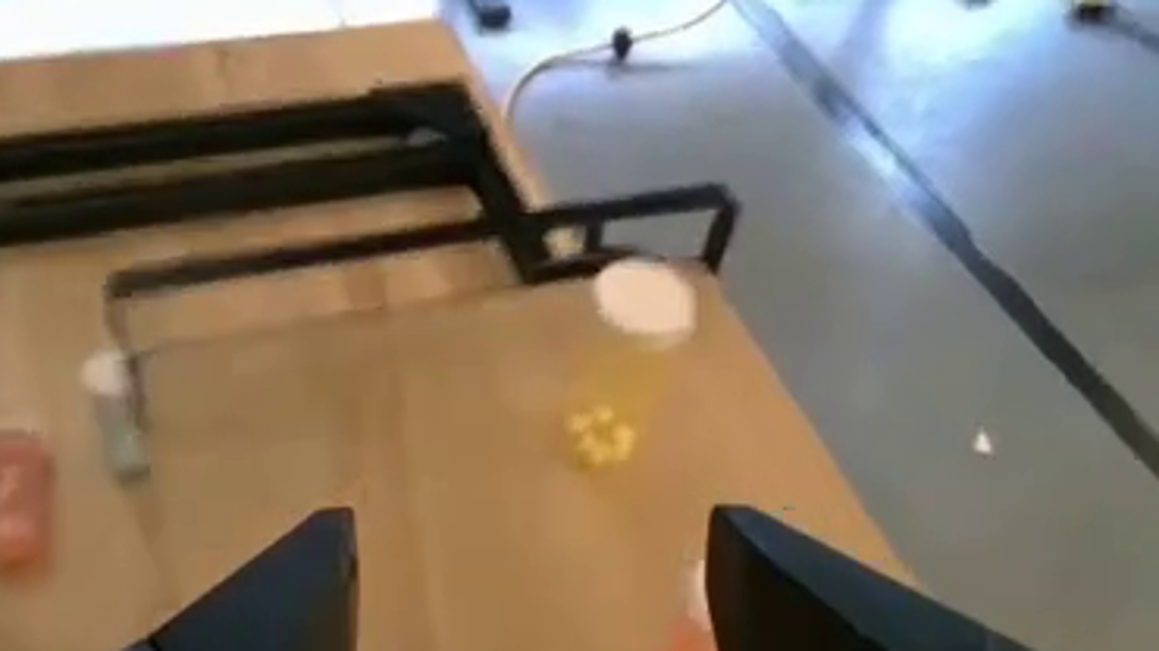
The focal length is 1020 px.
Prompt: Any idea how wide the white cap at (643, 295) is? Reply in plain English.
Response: The real width of the white cap at (643, 295) is roughly 2.5 cm.

